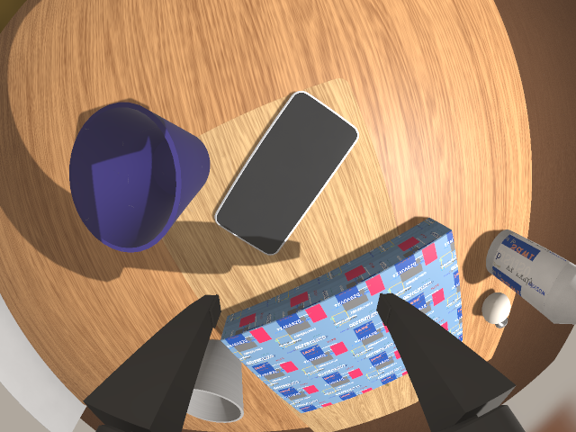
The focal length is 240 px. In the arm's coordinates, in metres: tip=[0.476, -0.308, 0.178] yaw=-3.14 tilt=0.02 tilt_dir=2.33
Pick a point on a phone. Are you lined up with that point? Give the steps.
Phone: at (286, 173)
Spot straight below the gripper: (293, 248)
Error right in the picture ≈ -0.008 m
Error up in the picture ≈ 0.074 m
Picture right, in the arm's axes = (cos(yaw), sin(yaw)) = (cos(-3.14), sin(-3.14)) = (-1.000, -0.002)
Picture up, in the arm's axes = (-sin(yaw), cos(yaw)) = (0.002, -1.000)
Move = error right × picture right + error up × picture up = -0.008 × (-1.000, -0.002) + 0.074 × (0.002, -1.000) = (0.008, -0.074) m
Target = tip + move = (0.476, -0.308) + (0.008, -0.074) = (0.484, -0.382) m
Distance to move = √(0.008² + (-0.074)²) = 0.074 m
Lined up (within 0.02 m)? 0.074 ≥ 0.02, so no
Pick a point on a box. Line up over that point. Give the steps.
Box: at (342, 324)
Spot straight below the gripper: (293, 248)
Error right in the picture ≈ 0.046 m
Error up in the picture ≈ -0.063 m
Picture right, in the arm's axes = (cos(yaw), sin(yaw)) = (cos(-3.14), sin(-3.14)) = (-1.000, -0.002)
Picture up, in the arm's axes = (-sin(yaw), cos(yaw)) = (0.002, -1.000)
Move = error right × picture right + error up × picture up = 0.046 × (-1.000, -0.002) + (-0.063) × (0.002, -1.000) = (-0.046, 0.063) m
Target = tip + move = (0.476, -0.308) + (-0.046, 0.063) = (0.430, -0.245) m
Distance to move = √((-0.046)² + 0.063²) = 0.078 m
Lined up before the move (within 0.02 m)? 0.078 ≥ 0.02, so no
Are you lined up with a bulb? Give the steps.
Bulb: at (497, 309)
Spot straight below the gripper: (293, 248)
Error right in the picture ≈ 0.294 m
Error up in the picture ≈ -0.093 m
Picture right, in the arm's axes = (cos(yaw), sin(yaw)) = (cos(-3.14), sin(-3.14)) = (-1.000, -0.002)
Picture up, in the arm's axes = (-sin(yaw), cos(yaw)) = (0.002, -1.000)
Move = error right × picture right + error up × picture up = 0.294 × (-1.000, -0.002) + (-0.093) × (0.002, -1.000) = (-0.294, 0.092) m
Target = tip + move = (0.476, -0.308) + (-0.294, 0.092) = (0.182, -0.216) m
Distance to move = √((-0.294)² + 0.092²) = 0.308 m
Lined up (within 0.02 m)? 0.308 ≥ 0.02, so no
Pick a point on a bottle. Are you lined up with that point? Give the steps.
Bottle: at (535, 275)
Spot straight below the gripper: (293, 248)
Error right in the picture ≈ 0.269 m
Error up in the picture ≈ -0.010 m
Picture right, in the arm's axes = (cos(yaw), sin(yaw)) = (cos(-3.14), sin(-3.14)) = (-1.000, -0.002)
Picture up, in the arm's axes = (-sin(yaw), cos(yaw)) = (0.002, -1.000)
Move = error right × picture right + error up × picture up = 0.269 × (-1.000, -0.002) + (-0.010) × (0.002, -1.000) = (-0.269, 0.009) m
Target = tip + move = (0.476, -0.308) + (-0.269, 0.009) = (0.207, -0.299) m
Distance to move = √((-0.269)² + 0.009²) = 0.269 m
Lined up (within 0.02 m)? 0.269 ≥ 0.02, so no
